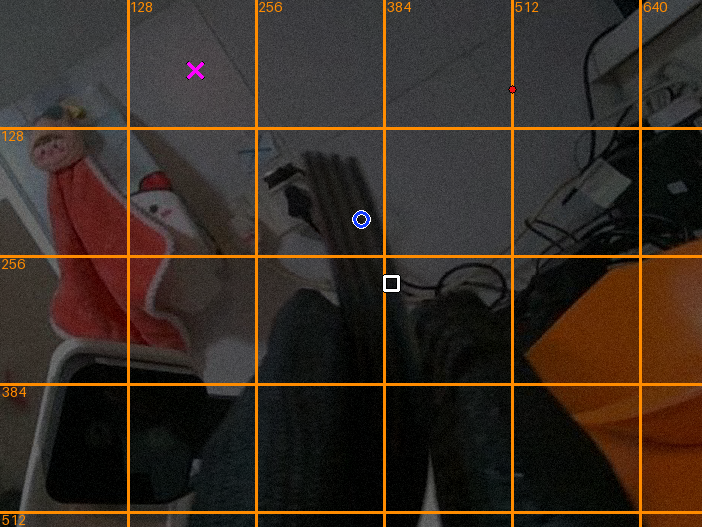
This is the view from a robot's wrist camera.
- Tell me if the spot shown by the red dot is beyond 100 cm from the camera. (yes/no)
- no
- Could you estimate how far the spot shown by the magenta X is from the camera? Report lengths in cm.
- 83.9 cm
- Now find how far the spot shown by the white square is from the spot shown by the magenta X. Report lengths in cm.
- 83.0 cm
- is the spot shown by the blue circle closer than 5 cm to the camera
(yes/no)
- no
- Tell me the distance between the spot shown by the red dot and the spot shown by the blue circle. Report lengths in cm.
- 82.4 cm
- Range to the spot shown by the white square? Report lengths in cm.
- 8.8 cm
